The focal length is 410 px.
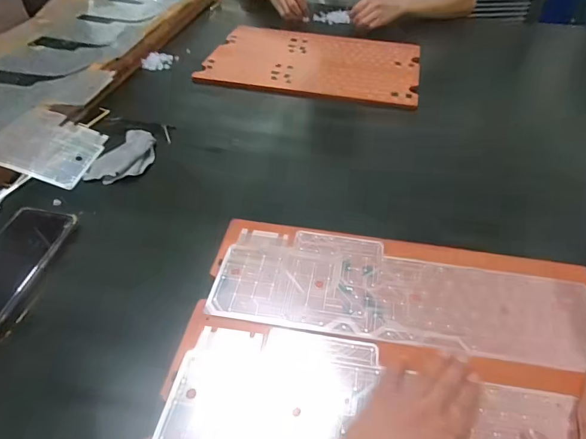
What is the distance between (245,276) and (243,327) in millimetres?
64

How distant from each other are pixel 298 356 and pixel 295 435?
72 mm

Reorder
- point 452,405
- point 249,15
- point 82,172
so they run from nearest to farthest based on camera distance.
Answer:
point 452,405 → point 82,172 → point 249,15

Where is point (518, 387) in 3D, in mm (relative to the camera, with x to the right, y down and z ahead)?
(210, 156, 368)

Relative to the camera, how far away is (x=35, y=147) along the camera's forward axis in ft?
2.021

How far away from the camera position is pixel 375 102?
73.9cm

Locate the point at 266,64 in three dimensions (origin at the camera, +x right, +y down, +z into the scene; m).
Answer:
(-0.053, -0.316, 0.836)

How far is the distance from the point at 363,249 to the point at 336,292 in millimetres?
72

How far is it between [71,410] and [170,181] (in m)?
0.305

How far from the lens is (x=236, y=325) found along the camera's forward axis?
1.380ft

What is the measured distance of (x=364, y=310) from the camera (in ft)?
1.408

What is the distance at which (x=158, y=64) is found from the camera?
84.8cm

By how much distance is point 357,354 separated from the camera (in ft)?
1.301

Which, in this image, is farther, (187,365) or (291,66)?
(291,66)

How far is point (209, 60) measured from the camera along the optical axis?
861 mm

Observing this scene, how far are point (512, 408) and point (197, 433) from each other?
10.89 inches

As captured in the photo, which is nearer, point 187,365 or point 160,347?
point 187,365

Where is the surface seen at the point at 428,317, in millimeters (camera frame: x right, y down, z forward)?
(143, 103, 422)

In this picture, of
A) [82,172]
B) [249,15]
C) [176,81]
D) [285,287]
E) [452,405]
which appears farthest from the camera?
[249,15]

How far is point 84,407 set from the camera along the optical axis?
41.9 centimetres

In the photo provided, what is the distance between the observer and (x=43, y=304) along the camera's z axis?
17.89 inches

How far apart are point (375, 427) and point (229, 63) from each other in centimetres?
73.8

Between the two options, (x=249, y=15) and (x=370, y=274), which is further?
(x=249, y=15)
